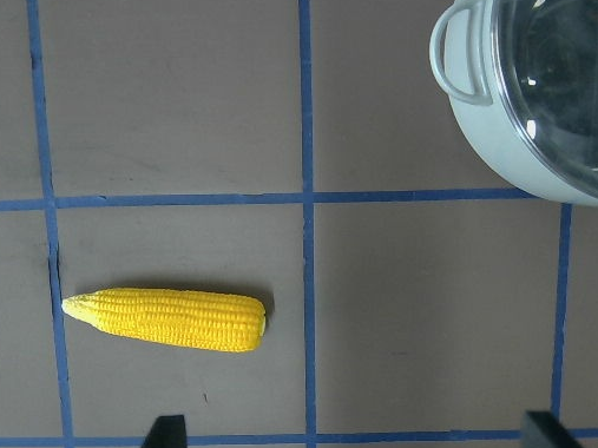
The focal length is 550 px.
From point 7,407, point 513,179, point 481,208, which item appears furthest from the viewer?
point 7,407

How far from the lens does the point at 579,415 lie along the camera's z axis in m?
0.53

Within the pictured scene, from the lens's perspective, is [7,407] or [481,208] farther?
[7,407]

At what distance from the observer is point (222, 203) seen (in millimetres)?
506

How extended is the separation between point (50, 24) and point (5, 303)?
0.862 feet

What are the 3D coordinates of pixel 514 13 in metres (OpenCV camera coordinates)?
(0.142, -0.138, 0.356)

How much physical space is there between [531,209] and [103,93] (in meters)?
0.41

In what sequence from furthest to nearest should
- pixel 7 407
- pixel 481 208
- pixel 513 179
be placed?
1. pixel 7 407
2. pixel 481 208
3. pixel 513 179

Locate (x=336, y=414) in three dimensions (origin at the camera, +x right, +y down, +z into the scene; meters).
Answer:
(0.037, 0.186, 0.531)

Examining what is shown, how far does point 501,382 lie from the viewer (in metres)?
0.52

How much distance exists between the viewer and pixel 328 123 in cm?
49.4

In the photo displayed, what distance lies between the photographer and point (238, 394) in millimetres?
531

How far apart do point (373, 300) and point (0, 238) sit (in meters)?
0.35

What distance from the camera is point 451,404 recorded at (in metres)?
0.53

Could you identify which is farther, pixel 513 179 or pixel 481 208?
pixel 481 208

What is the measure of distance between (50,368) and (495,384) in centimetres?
43.2

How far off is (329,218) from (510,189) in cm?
16.8

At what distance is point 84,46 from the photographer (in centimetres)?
49.0

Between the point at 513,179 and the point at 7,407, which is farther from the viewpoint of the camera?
the point at 7,407

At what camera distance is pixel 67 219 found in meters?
0.51

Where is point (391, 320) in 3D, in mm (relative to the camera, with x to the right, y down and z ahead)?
(88, 92, 517)

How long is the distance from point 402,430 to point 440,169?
10.12 inches

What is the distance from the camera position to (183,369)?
529 millimetres
